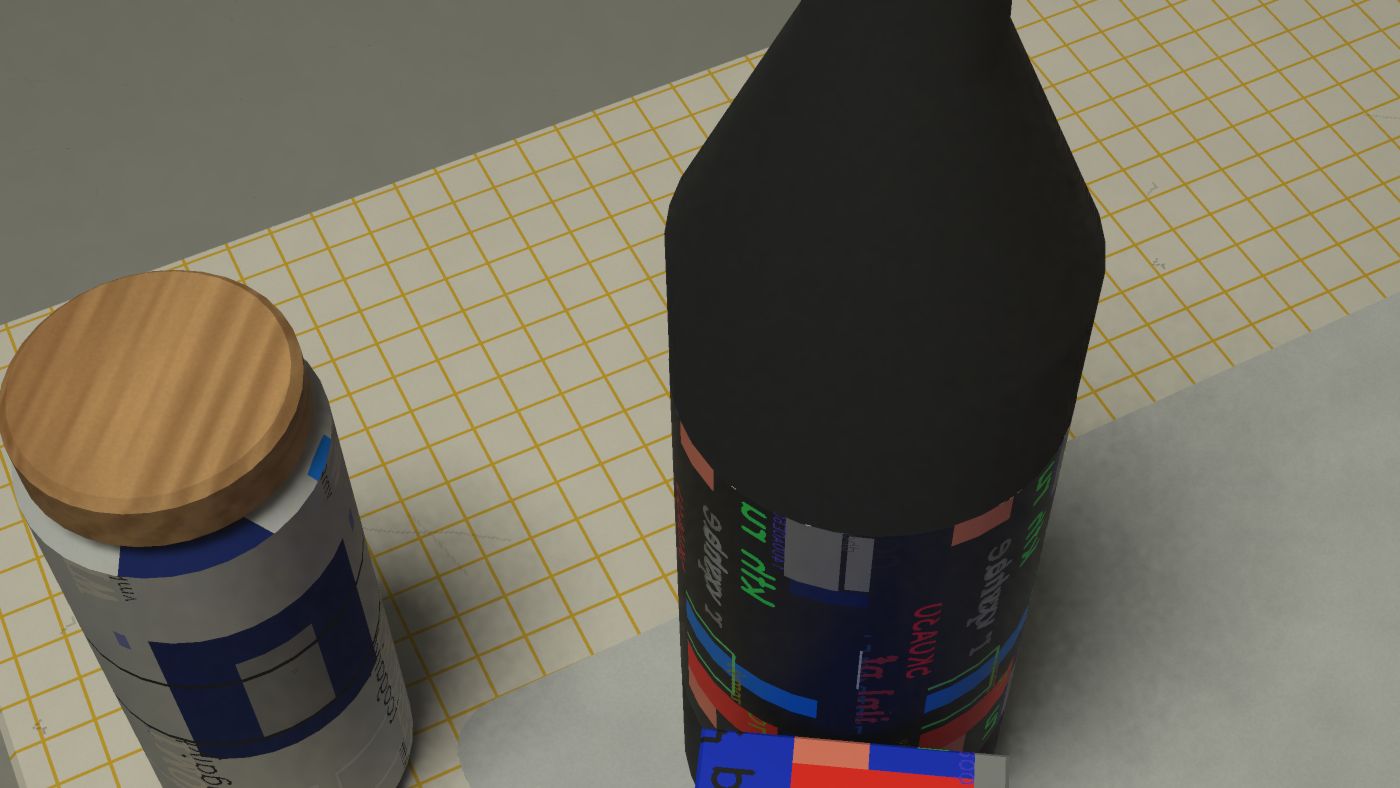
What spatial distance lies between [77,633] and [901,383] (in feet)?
0.918

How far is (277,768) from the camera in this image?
44.6cm

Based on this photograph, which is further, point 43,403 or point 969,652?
point 969,652

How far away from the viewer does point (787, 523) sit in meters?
0.365

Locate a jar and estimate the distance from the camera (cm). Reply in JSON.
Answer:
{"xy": [207, 534], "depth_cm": 38.0}

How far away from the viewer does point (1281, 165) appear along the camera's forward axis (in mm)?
614

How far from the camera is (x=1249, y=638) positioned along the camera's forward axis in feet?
1.703

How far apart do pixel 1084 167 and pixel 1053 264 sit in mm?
292

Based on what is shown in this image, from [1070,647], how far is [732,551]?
0.162 meters

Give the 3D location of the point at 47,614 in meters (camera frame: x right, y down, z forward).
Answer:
(-0.167, 0.057, 0.528)

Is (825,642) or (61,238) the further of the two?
(61,238)

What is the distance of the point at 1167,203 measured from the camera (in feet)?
1.986

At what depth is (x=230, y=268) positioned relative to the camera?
59.5cm

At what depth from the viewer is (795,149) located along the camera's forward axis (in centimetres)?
31.7

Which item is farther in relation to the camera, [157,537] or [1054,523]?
[1054,523]

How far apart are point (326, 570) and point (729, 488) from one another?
91 millimetres

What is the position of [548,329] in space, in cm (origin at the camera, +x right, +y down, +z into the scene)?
(-4.3, -1.8, 58.0)

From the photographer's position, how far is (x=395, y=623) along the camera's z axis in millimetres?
525
